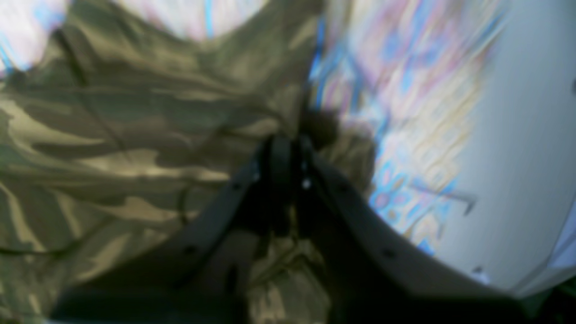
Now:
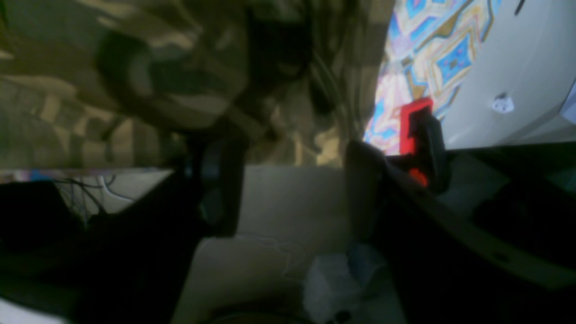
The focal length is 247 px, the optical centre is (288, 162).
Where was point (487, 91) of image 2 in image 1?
[464, 265]
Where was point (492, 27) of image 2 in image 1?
[446, 227]
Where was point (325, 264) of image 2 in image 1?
out of view
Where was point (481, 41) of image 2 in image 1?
[441, 237]
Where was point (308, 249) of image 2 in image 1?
out of view
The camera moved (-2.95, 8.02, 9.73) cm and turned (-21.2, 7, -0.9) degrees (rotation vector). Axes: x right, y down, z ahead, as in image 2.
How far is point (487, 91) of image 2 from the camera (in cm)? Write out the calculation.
Same point in image 1: (464, 265)
Lens distortion: small
Without the rotation = (464, 265) rotated by (21.2, -7, 0.9) degrees = (410, 167)
Parallax in x = 410 - 487 = -77 px
Pixels from centre = 410 - 288 = 122 px
Depth = (focal length × move right - pixels from centre × move ahead) / parallax = (247 × (-2.95) - 122 × 9.73) / (-77) = (-728.65 - 1187.06) / (-77) = -1915.71 / (-77) = 24.9 cm
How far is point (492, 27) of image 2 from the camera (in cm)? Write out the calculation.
Same point in image 1: (446, 227)
Lens distortion: small
Without the rotation = (446, 227) rotated by (21.2, -7, 0.9) degrees = (402, 135)
Parallax in y = 135 - 27 = 108 px
Pixels from centre = 135 - 162 = -27 px
Depth = (focal length × move down - pixels from centre × move ahead) / parallax = (247 × 8.02 - (-27) × 9.73) / 108 = (1980.94 - (-262.71)) / 108 = 2243.65 / 108 = 20.8 cm
